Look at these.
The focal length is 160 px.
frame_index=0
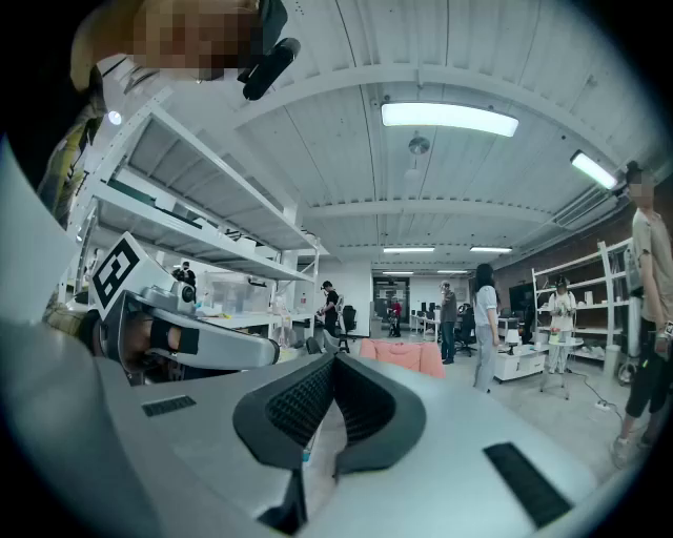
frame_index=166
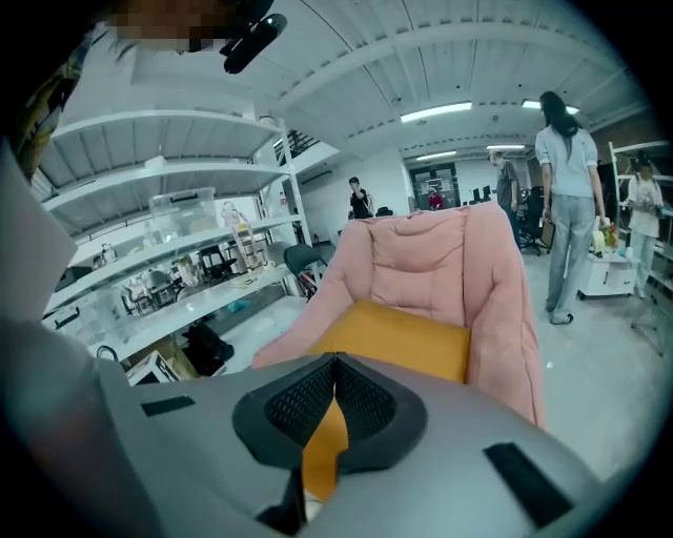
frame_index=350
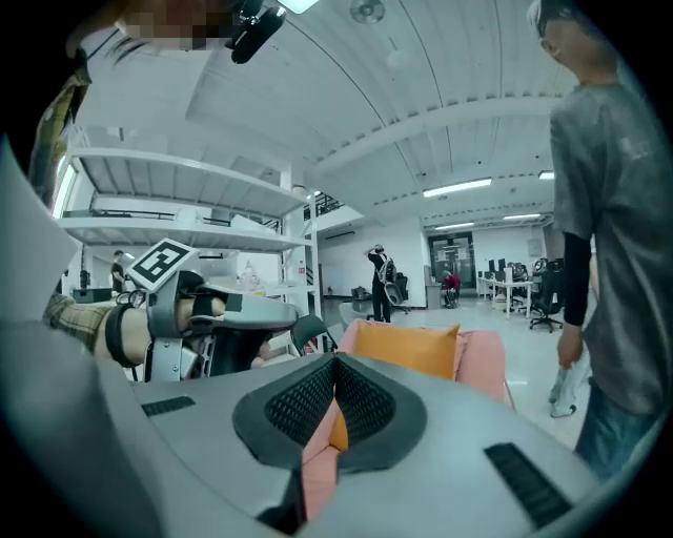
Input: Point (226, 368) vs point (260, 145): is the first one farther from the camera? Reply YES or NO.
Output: NO
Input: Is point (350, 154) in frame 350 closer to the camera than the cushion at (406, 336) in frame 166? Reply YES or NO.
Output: NO
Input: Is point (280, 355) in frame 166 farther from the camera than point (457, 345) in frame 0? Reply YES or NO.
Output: NO
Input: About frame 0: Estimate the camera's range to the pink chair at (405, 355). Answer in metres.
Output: about 1.13m
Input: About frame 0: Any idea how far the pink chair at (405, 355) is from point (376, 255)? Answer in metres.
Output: about 4.35m
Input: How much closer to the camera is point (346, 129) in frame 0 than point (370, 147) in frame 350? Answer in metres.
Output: 0.37m
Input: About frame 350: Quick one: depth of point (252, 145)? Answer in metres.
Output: about 1.45m
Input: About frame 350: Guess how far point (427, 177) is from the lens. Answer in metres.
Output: about 2.53m
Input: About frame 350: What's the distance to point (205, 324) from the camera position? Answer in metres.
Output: about 0.12m
